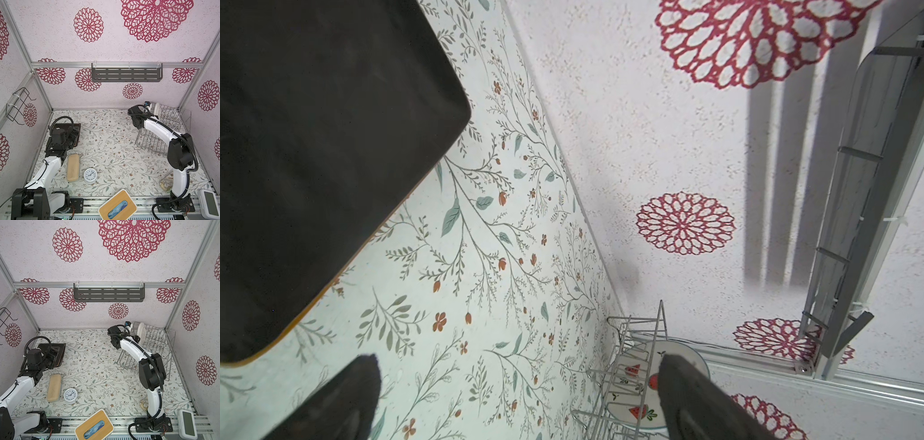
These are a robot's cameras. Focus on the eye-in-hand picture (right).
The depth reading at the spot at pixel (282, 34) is 0.12 m.
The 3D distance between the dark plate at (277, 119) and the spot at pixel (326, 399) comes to 0.13 m.
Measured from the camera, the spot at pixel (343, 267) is 0.14 m away.
